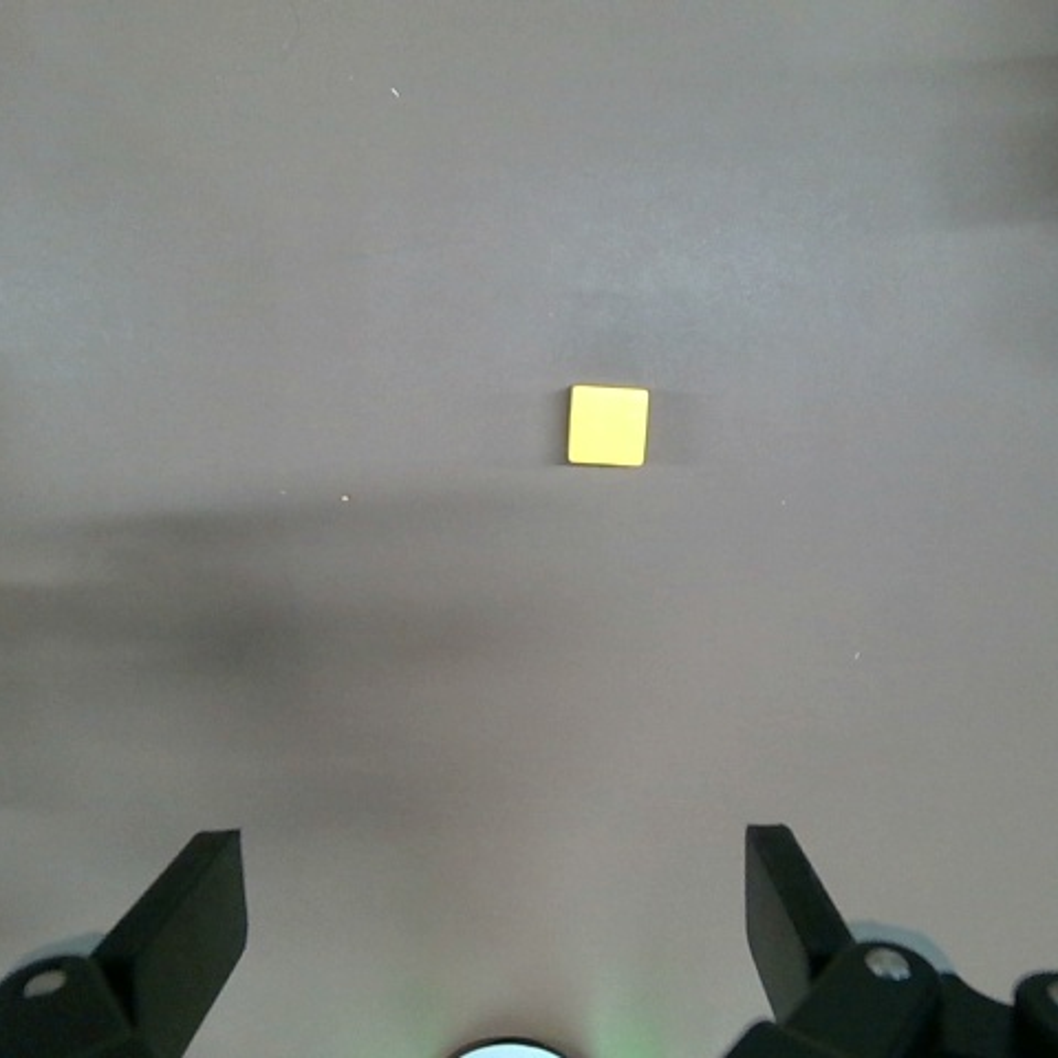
the yellow block camera range	0.556 metres
